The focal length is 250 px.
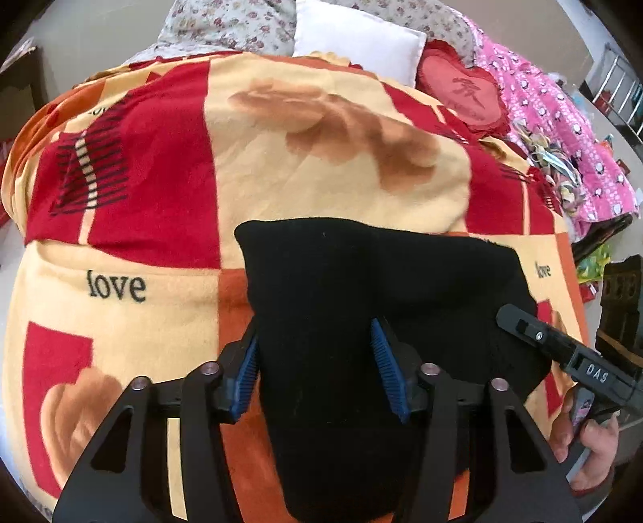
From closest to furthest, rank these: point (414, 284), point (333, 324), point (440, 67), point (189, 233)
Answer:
point (333, 324) → point (414, 284) → point (189, 233) → point (440, 67)

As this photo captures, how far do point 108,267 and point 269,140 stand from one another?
15.3cm

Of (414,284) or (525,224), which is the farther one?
(525,224)

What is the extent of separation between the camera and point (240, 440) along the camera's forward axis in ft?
0.363

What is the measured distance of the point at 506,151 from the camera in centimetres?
52.2

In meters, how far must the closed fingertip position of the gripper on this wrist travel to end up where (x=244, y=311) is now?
0.049

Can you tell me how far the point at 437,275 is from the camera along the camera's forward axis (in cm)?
13.8

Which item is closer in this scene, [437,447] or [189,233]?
[437,447]

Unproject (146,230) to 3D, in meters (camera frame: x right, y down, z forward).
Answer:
(-0.127, -0.024, 0.150)

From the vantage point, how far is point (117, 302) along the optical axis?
125mm

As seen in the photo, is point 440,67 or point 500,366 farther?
point 440,67

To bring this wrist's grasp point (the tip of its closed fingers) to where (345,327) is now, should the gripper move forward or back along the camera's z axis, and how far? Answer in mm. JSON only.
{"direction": "back", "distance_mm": 20}

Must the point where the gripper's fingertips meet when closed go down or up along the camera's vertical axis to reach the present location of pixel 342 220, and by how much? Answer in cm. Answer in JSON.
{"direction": "up", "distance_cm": 5.7}

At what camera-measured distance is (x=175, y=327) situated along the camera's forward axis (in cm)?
13.2

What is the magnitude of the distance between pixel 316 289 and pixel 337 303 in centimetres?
1.2

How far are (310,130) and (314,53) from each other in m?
0.484

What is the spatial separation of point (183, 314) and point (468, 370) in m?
0.181

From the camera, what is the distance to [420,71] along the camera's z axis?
563 mm

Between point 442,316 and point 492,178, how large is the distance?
0.202 m

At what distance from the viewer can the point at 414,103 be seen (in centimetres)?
32.8

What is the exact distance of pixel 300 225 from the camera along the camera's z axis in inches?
4.72

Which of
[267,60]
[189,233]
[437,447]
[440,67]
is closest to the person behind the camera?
[437,447]

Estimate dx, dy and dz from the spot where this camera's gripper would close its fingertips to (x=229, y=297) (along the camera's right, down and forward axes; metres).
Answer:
(-0.054, -0.014, 0.014)

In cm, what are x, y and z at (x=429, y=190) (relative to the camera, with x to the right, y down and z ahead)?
(10.7, -7.1, 21.5)

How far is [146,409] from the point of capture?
0.053m

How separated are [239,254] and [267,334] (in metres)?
0.081

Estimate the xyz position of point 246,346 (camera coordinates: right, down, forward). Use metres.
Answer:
(-0.030, 0.034, 0.095)
